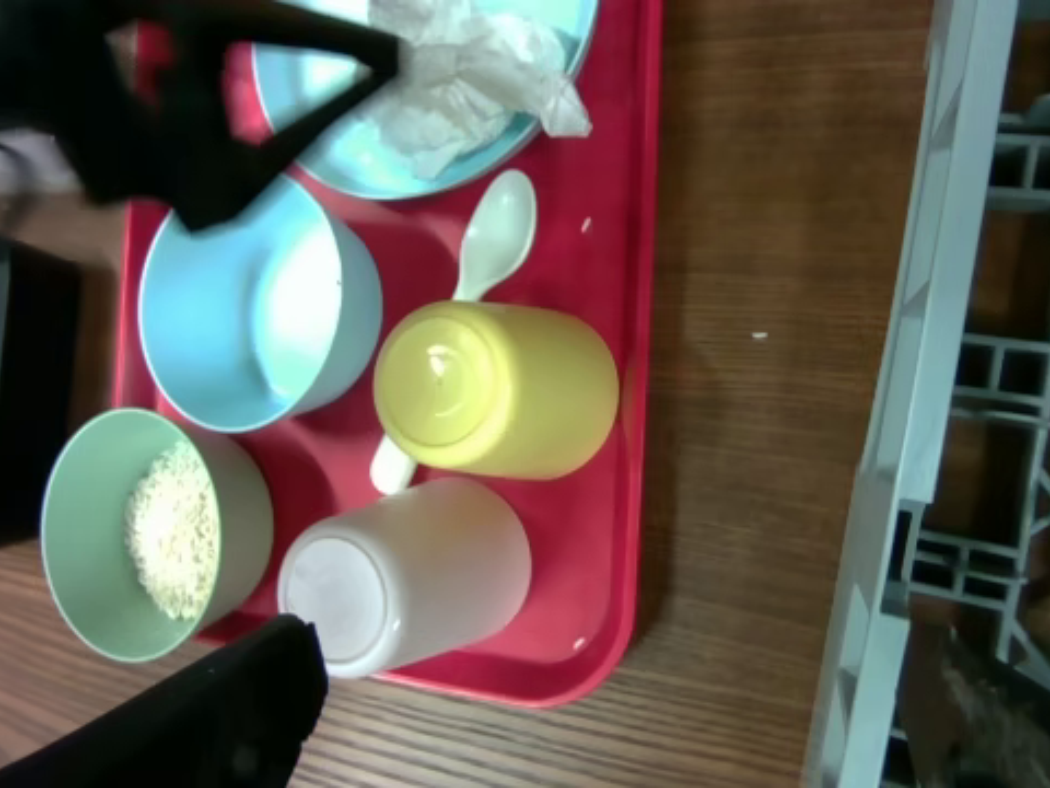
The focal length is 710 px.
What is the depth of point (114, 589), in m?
0.364
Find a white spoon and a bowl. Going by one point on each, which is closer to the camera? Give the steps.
White spoon: at (495, 244), depth ≈ 31.2 cm
Bowl: at (112, 613), depth ≈ 35.6 cm
Compare the depths: 31.2 < 35.6
Closer to the camera: white spoon
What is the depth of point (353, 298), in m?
0.308
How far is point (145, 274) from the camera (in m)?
0.328
